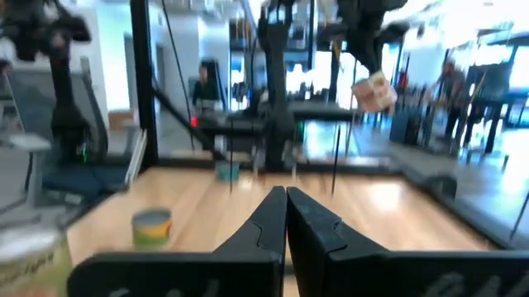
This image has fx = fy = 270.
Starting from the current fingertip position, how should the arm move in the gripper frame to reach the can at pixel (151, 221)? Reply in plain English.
Approximately 18.9 cm to the left, 20.2 cm down and 26.4 cm forward.
